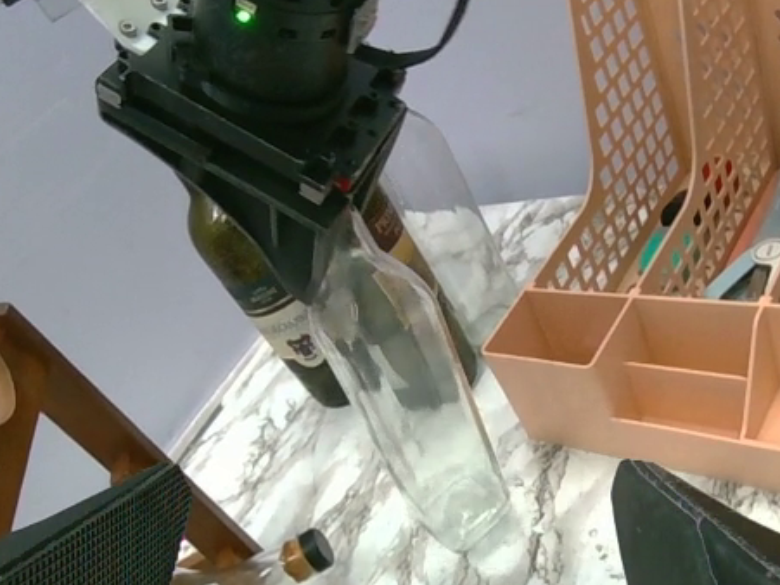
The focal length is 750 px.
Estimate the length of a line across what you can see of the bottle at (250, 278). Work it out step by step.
True size ≈ 21.1 cm
Edges: (191, 202), (345, 401)
Apparent size = √((345 − 191)² + (401 − 202)²) = 252 px
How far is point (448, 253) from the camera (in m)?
0.578
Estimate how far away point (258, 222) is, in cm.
31.8
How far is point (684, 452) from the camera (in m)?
0.451
